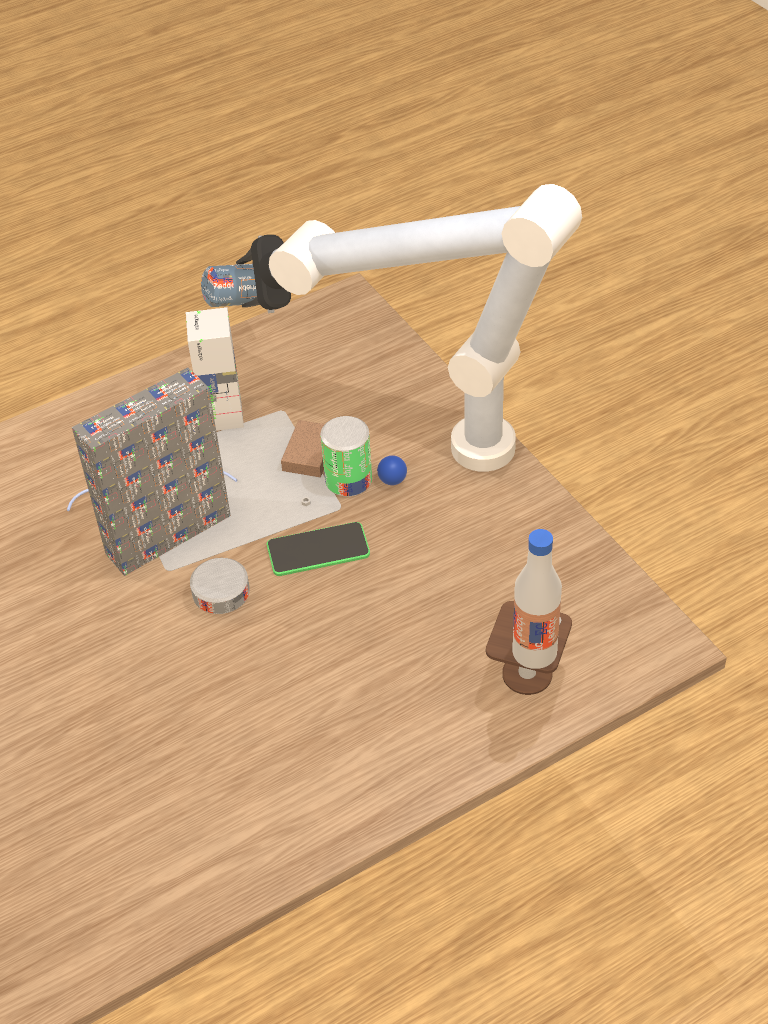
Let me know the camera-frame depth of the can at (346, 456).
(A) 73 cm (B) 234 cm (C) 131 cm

B

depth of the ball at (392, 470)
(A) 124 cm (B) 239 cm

B

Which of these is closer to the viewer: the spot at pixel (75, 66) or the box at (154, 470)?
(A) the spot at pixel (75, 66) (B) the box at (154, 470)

B

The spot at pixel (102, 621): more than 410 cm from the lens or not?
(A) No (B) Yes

A

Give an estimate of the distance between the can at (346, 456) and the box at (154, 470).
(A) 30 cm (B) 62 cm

A

